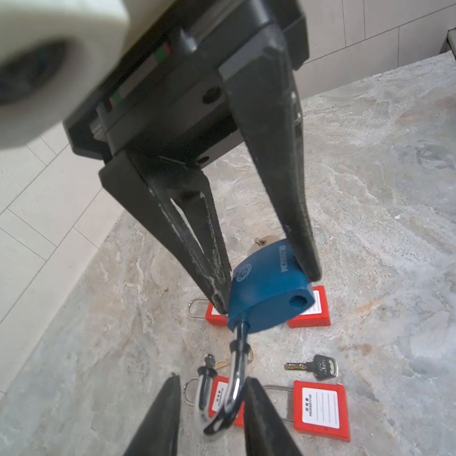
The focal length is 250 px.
* **closer to viewer the big blue padlock vs the key near (x=325, y=369):** The big blue padlock
* **est. distance the big blue padlock near (x=272, y=293) to the key near (x=325, y=369):** 8 inches
